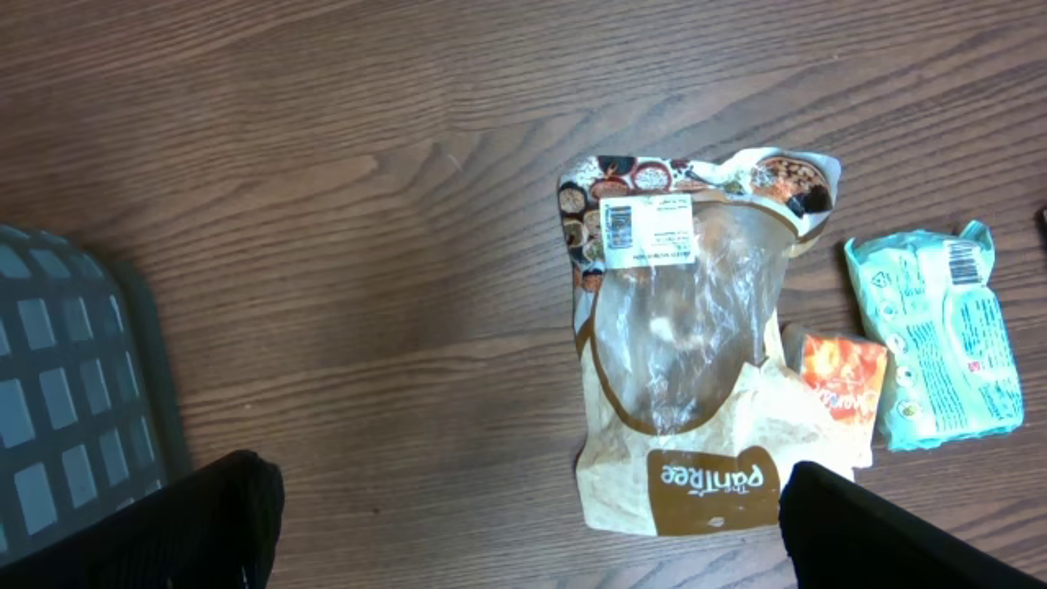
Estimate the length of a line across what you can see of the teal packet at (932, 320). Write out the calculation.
True span ~ 11.8 cm
Edge pixels: (916, 230), (955, 440)
Span in pixels = sqrt((955 - 916)**2 + (440 - 230)**2) = 214 px
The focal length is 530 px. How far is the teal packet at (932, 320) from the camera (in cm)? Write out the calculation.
Distance from the camera = focal length * true span / span in pixels = 530 * 11.8 / 214 = 29.2 cm
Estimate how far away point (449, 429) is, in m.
0.331
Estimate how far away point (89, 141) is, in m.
0.323
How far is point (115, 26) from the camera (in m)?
0.317
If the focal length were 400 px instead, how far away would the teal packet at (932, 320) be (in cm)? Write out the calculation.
Distance from the camera = focal length * true span / span in pixels = 400 * 11.8 / 214 = 22.1 cm
